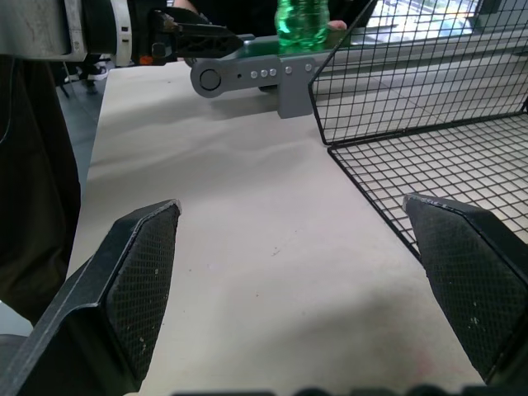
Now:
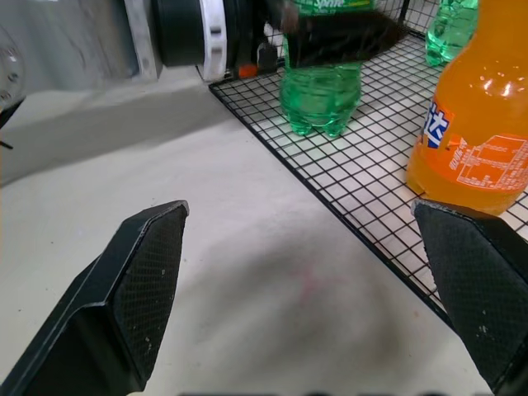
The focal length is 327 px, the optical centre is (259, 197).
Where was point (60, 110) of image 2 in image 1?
[199, 153]
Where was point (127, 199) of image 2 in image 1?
[248, 241]
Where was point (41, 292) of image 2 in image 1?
[171, 308]
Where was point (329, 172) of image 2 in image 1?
hidden
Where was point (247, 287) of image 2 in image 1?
[355, 352]
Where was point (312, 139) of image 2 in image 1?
hidden
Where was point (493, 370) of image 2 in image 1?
on the gripper
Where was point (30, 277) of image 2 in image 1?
hidden
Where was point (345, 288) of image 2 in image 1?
[461, 381]
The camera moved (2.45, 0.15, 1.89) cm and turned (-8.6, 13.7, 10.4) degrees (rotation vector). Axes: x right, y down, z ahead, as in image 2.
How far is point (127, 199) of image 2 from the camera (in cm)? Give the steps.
Same point in image 1: (248, 241)
Lens distortion: small
Corrected for the turn = (248, 241) rotated by (8.6, -13.7, -10.4) degrees = (172, 201)
Shift in x = 172 - 127 = 45 px
Pixels from centre = 172 - 259 = -87 px
Depth = (focal length * move right - pixels from centre * move ahead) / shift = (327 * 2.45 - (-87) * 1.89) / 45 = (801.15 - (-164.43)) / 45 = 965.58 / 45 = 21.5 cm
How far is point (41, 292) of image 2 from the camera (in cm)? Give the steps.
Same point in image 1: (171, 308)
Lens distortion: small
Corrected for the turn = (171, 308) rotated by (8.6, -13.7, -10.4) degrees = (105, 285)
Shift in x = 105 - 41 = 64 px
Pixels from centre = 105 - 259 = -154 px
Depth = (focal length * move right - pixels from centre * move ahead) / shift = (327 * 2.45 - (-154) * 1.89) / 64 = (801.15 - (-291.06)) / 64 = 1092.21 / 64 = 17.1 cm
